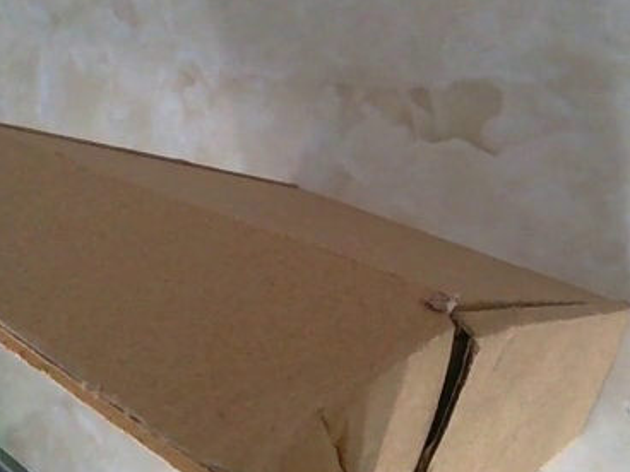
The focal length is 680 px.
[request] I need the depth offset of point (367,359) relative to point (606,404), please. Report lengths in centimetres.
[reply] About -14.2cm.
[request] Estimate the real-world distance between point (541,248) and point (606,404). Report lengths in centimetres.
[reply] About 5.9cm.
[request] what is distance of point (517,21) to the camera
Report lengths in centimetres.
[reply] About 25.1cm.
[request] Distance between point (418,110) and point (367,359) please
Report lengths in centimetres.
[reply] About 20.0cm.
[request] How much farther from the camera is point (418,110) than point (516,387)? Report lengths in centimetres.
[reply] About 14.1cm.
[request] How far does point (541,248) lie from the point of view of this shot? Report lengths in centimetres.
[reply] About 24.3cm.
